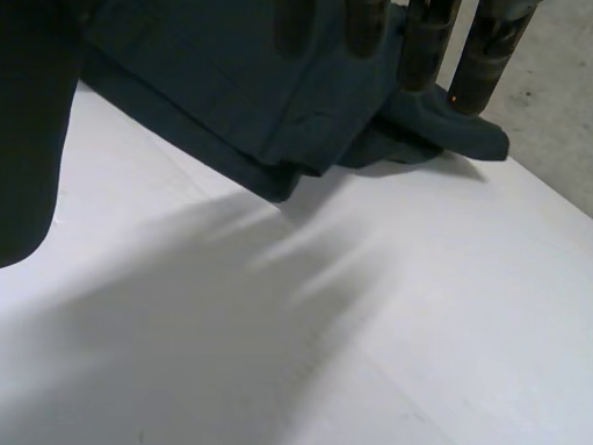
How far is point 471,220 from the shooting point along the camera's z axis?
46.1 cm

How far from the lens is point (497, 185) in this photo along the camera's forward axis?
55.4cm

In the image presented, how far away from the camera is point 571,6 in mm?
572

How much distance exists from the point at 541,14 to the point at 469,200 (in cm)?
29.2

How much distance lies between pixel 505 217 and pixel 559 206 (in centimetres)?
14.3

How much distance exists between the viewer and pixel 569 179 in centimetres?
62.4

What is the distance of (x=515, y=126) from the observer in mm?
641

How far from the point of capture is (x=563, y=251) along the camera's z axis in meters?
0.509

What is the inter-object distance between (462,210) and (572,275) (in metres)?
0.133

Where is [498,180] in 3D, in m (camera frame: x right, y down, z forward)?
(0.244, -0.051, 0.563)

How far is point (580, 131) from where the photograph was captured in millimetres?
603

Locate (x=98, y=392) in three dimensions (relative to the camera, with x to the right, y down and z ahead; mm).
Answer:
(-84, 72, 191)

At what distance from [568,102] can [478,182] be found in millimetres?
193

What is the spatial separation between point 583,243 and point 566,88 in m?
0.203

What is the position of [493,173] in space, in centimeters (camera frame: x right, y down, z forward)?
(24.2, -6.0, 57.1)

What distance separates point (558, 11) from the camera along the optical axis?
581 mm

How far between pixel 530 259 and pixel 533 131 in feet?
0.823

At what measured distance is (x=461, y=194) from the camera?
491 millimetres
